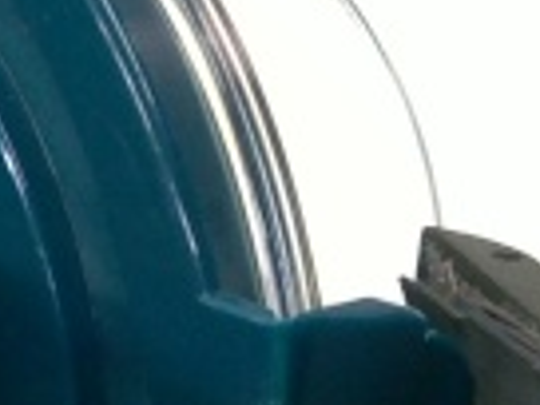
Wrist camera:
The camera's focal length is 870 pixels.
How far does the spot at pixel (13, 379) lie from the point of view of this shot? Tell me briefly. The spot at pixel (13, 379) has a depth from the camera of 8.7 cm.
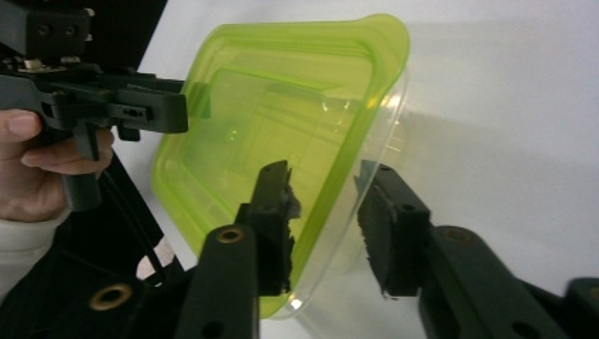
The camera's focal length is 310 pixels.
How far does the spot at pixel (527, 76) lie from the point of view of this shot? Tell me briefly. The spot at pixel (527, 76) has a depth from the camera of 11.3 cm.
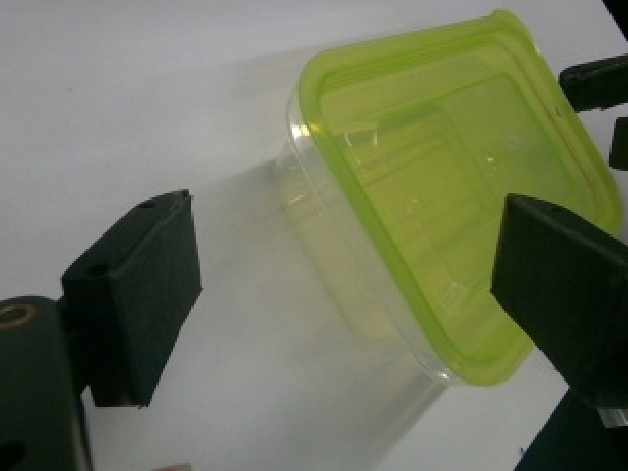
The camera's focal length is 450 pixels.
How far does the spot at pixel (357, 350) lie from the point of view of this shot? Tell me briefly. The spot at pixel (357, 350) has a depth from the camera of 16.7 cm.
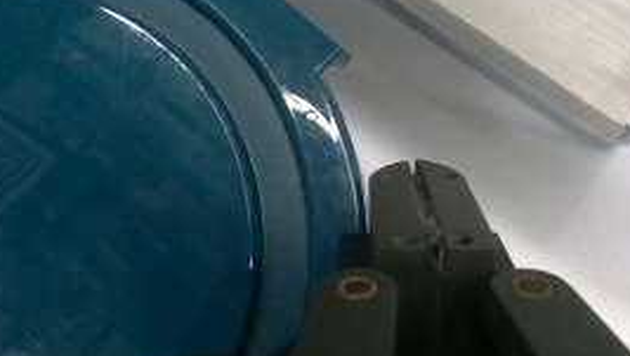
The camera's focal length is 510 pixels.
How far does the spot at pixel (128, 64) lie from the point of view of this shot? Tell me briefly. The spot at pixel (128, 64) has a depth from the camera of 11.2 cm.
